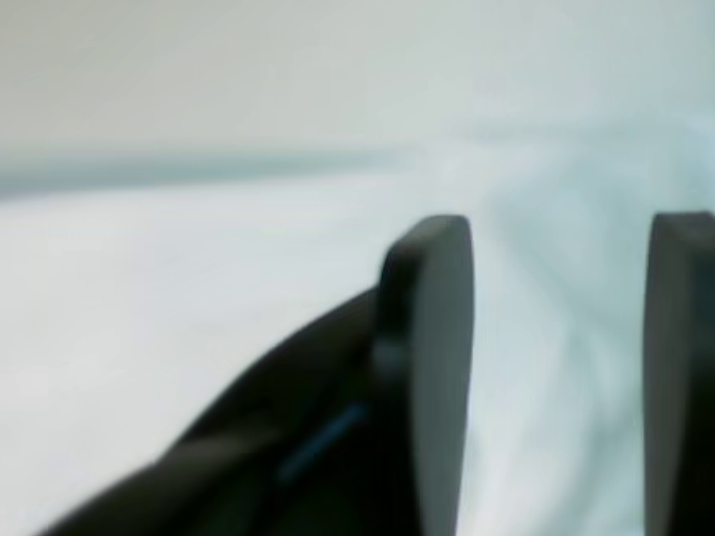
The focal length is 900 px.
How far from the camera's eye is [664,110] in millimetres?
199

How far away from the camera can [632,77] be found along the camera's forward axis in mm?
200

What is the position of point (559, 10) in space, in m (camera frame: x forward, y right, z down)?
(0.202, 0.046, -0.058)

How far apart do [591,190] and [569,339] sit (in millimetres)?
34

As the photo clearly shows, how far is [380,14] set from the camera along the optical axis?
7.99 inches

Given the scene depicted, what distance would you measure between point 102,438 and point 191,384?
19 mm

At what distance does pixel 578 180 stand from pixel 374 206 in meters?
0.045

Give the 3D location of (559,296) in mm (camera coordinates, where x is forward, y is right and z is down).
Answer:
(194, 44, 6)

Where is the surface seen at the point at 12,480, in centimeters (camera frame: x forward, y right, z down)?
(19.5, -6.4, 4.2)

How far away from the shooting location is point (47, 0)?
0.205 m

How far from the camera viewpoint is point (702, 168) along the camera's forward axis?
0.196 m

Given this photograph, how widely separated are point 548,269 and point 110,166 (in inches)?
3.59

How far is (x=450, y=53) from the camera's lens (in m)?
0.202

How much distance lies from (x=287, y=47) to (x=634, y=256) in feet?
0.283

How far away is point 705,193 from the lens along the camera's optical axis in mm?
195

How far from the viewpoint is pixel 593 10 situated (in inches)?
7.94

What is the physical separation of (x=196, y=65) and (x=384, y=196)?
0.150 ft

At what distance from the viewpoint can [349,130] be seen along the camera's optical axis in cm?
20.1
